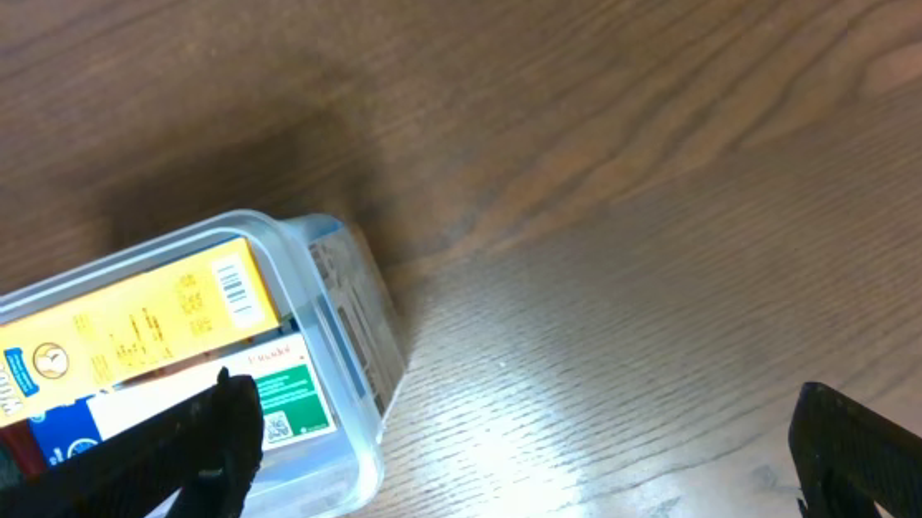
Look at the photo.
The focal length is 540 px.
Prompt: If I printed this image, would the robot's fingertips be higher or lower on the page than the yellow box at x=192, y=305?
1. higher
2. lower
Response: 2.

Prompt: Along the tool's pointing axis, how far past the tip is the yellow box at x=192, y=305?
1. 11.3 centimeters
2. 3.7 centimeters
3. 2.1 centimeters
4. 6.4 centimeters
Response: 1.

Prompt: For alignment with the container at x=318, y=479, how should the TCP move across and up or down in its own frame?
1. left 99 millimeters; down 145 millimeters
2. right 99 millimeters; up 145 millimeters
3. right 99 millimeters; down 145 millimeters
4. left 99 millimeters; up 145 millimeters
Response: 1.

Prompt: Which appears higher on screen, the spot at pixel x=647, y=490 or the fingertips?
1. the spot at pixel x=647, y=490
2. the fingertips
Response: 2.

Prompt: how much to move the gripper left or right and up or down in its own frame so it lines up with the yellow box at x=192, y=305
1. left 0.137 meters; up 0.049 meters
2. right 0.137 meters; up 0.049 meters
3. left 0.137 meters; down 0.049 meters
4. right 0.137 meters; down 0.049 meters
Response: 3.

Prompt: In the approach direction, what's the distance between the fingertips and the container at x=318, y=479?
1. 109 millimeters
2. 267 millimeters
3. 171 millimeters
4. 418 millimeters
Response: 1.

